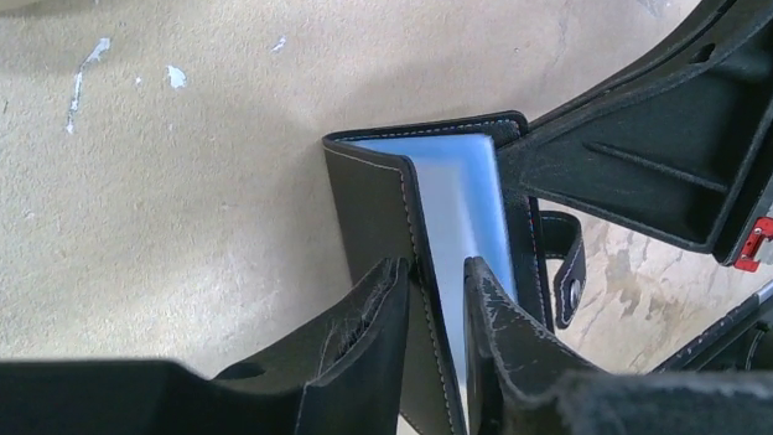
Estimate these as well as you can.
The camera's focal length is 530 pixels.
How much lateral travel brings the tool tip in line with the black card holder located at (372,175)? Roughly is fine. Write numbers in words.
Left: twenty millimetres.
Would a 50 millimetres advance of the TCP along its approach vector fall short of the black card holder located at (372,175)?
No.
